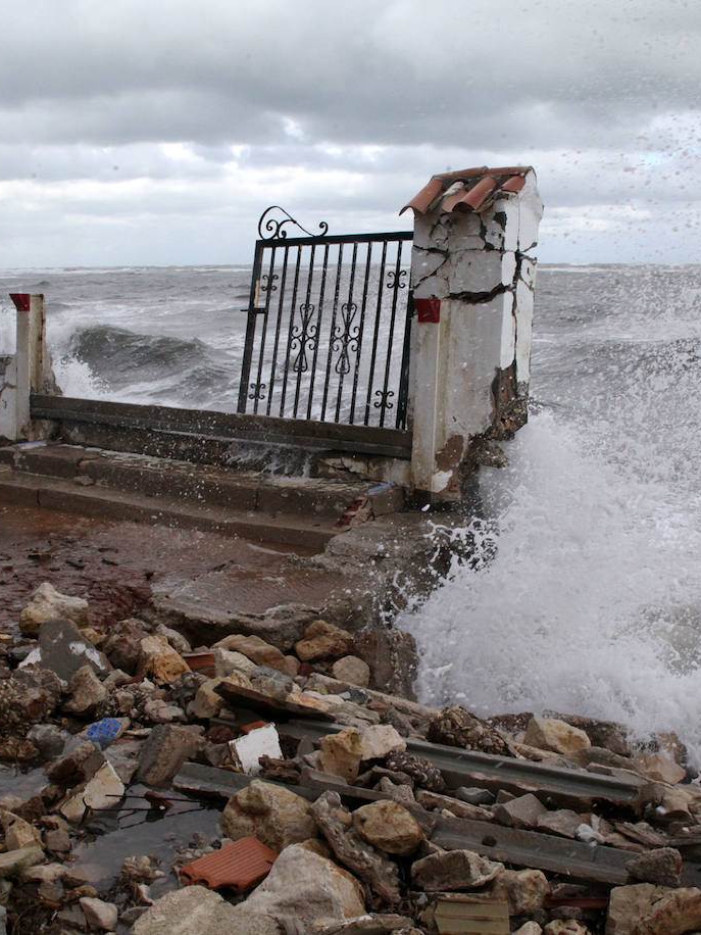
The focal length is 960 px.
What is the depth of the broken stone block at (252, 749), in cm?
330.7
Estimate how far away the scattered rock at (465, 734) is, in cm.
346.3
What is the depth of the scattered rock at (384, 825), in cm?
269.1
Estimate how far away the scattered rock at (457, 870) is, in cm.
255.1
